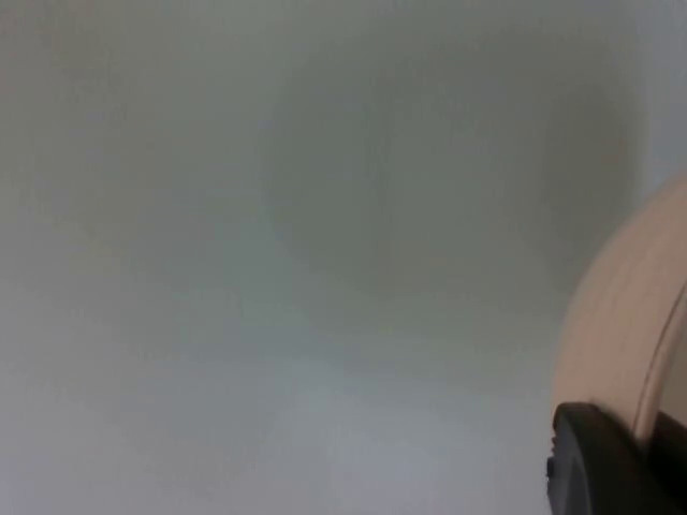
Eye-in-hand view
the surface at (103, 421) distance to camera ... 22.9 centimeters
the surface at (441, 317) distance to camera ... 25.5 centimeters
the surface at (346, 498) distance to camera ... 25.2 centimeters
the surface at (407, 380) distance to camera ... 25.4 centimeters
